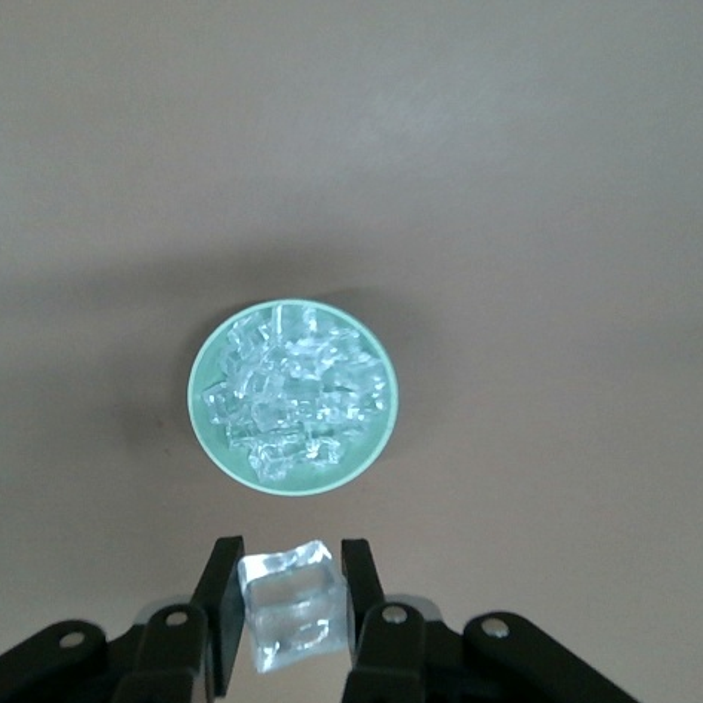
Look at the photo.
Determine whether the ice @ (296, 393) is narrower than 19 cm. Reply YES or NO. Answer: YES
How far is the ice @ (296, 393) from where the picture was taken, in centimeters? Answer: 38.0 cm
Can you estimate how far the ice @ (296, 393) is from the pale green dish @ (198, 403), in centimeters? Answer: 6.4 cm
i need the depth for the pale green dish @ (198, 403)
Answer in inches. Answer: 14.6 in
